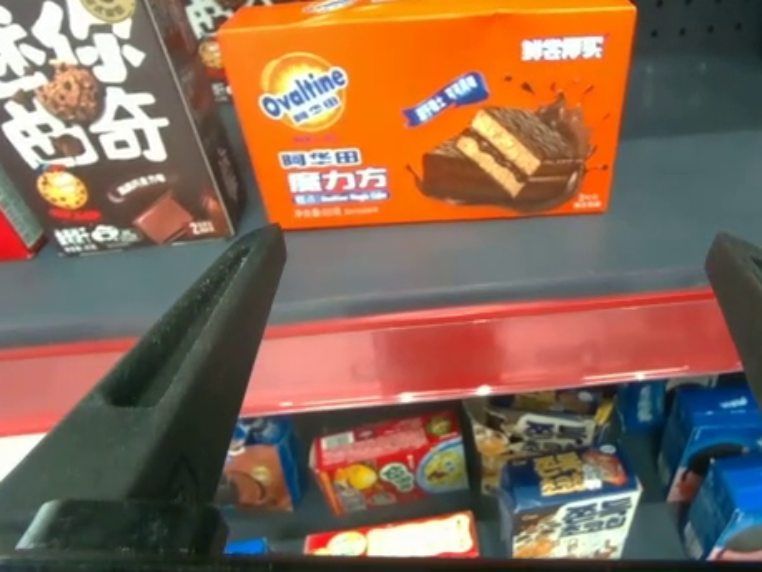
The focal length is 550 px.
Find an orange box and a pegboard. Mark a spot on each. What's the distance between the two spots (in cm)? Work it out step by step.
Orange box: at (428, 105), depth ≈ 24.6 cm
Pegboard: at (702, 9), depth ≈ 45.1 cm
Offset in the image plane ≈ 26.2 cm
Depth offset = 45.1 - 24.6 = 20.5 cm
Total distance = sqrt(offset in the image plane^2 + depth offset^2) = sqrt(26.2^2 + 20.5^2) = 33.3 cm
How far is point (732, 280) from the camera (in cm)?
11.5
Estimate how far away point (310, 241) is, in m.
0.279
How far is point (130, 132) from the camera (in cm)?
24.3
